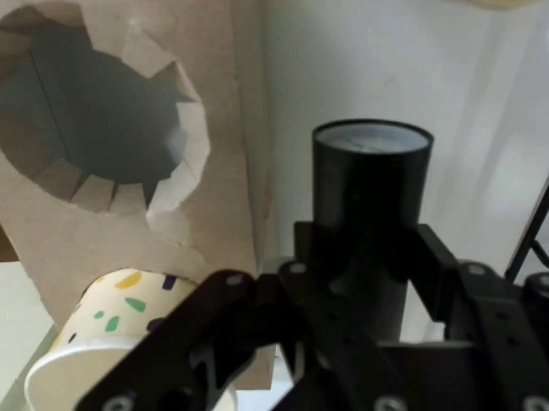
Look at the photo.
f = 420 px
Under 4 inches from the camera, the point at column 319, row 90?

No

Under 19 inches from the camera, the point at column 437, row 136?

Yes

Under 3 inches from the camera, the point at column 357, row 254?

No

Under 10 inches from the camera, the point at column 80, row 254?

Yes

Under 10 inches from the camera, the point at column 75, row 390?

Yes

